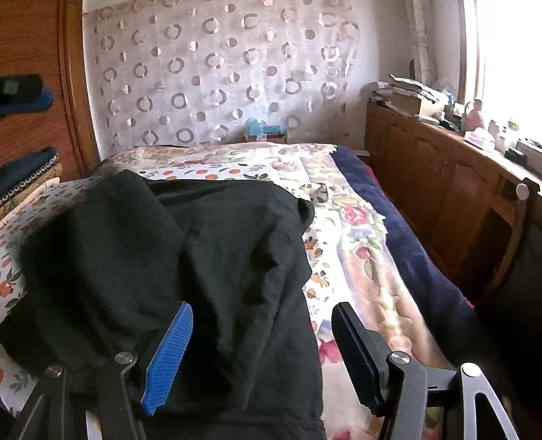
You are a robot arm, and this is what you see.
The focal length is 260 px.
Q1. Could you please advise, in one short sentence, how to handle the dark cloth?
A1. Please pinch it gently by an edge and lift it slowly so that it doesn't bunch up or drag the cover beneath.

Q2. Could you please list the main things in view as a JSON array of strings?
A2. ["bed", "floral bedspread", "dark cloth", "pale patterned headboard", "wooden cabinet", "pile of items on the cabinet", "gripper fingers"]

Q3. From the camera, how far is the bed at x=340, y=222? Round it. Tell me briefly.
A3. About 0.8 meters from the camera.

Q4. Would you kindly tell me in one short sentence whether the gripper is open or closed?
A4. The gripper is open, with a gap between its fingers.

